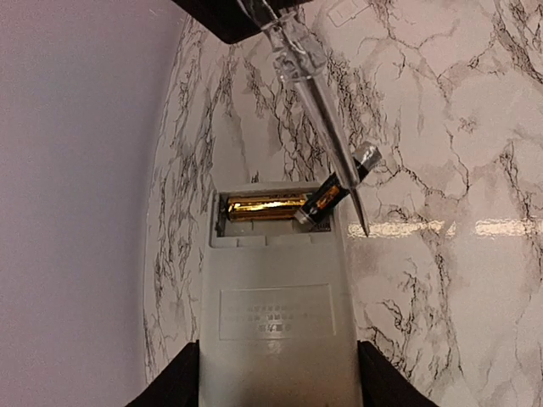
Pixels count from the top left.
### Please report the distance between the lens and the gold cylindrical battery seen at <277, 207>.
4.6 in

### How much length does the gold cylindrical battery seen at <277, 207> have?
1.2 in

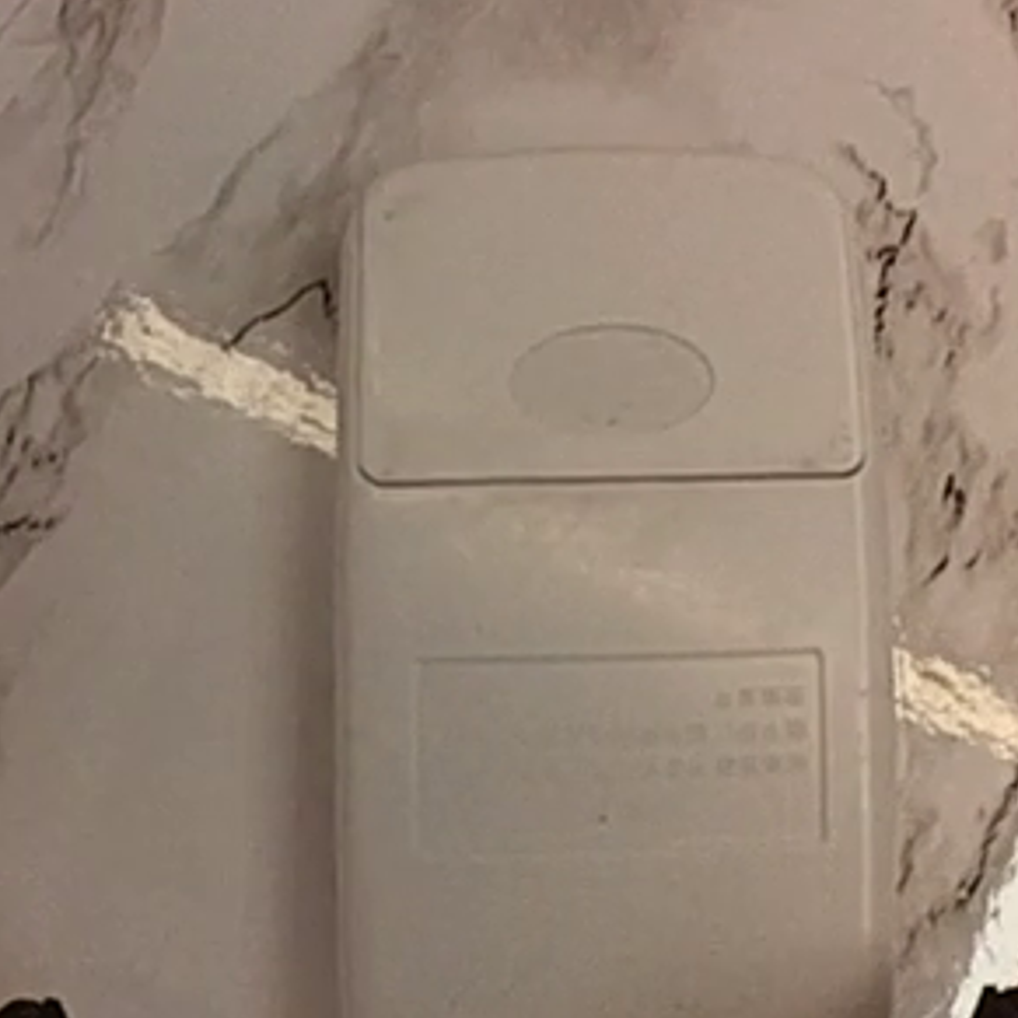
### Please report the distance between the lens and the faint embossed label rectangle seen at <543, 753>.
4.2 in

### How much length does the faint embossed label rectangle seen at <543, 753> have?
1.5 in

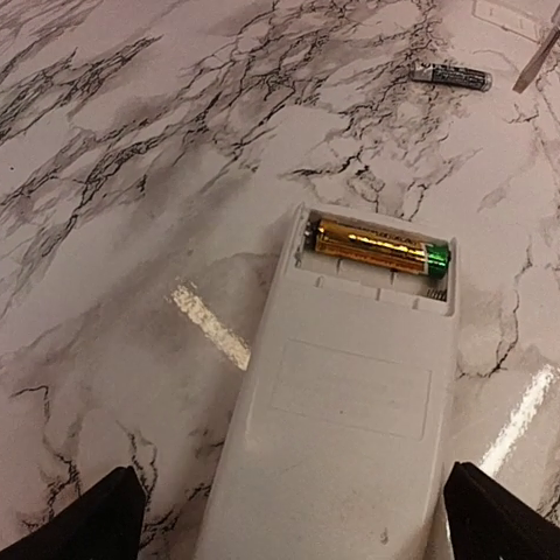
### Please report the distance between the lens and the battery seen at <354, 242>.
4.6 in

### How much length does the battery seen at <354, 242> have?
1.8 in

